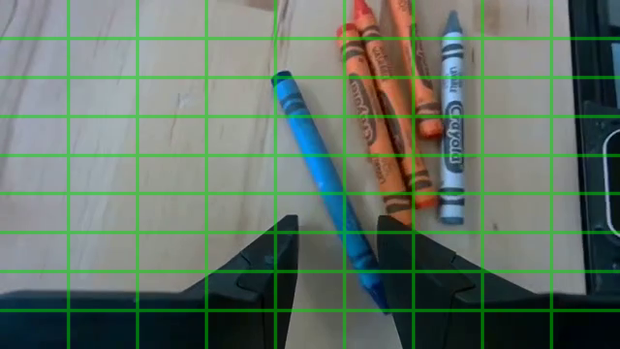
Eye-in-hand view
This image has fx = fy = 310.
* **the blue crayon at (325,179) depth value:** 0.109 metres.
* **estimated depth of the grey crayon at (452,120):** 0.120 metres.
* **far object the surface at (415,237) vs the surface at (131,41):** The surface at (131,41).
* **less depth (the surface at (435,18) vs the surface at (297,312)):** The surface at (297,312).
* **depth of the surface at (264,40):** 0.123 metres.
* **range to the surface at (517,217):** 0.125 metres.
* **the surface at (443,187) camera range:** 0.116 metres.
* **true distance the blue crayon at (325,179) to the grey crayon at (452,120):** 0.056 metres.
